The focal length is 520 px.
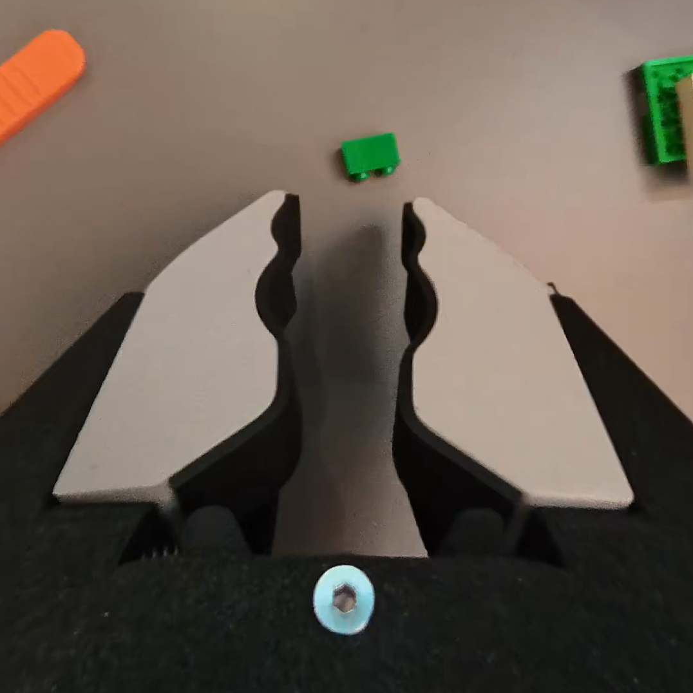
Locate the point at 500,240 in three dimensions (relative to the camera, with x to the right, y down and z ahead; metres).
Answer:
(0.049, -0.035, 0.158)

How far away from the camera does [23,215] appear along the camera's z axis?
148mm

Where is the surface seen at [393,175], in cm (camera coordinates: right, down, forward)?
(1.5, -5.4, 15.3)

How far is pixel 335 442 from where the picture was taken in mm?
165

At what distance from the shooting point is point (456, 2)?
0.476 feet

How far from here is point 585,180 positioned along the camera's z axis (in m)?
0.16

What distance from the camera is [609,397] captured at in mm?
77

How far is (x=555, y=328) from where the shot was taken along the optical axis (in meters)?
0.09

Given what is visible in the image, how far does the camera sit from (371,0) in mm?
143

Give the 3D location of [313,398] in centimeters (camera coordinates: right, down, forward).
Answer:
(-0.9, 1.3, 16.2)

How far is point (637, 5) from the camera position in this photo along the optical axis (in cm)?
14.8

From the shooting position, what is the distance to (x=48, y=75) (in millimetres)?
137
